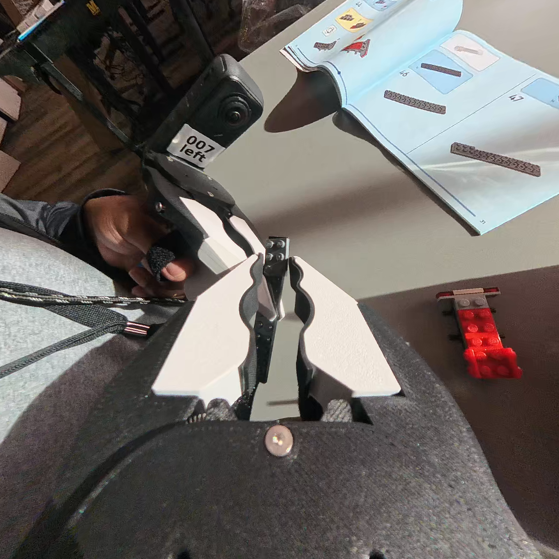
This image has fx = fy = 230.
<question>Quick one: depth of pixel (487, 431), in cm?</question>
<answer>Roughly 13.4 cm</answer>
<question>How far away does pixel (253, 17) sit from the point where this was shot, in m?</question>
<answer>Roughly 0.747 m</answer>
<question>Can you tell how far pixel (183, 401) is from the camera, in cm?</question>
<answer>Roughly 6.1 cm</answer>
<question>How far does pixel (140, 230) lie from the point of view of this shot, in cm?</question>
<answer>Roughly 17.8 cm</answer>
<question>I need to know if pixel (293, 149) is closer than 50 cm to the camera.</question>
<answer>Yes</answer>
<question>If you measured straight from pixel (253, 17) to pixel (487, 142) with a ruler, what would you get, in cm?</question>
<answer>Roughly 94.8 cm</answer>
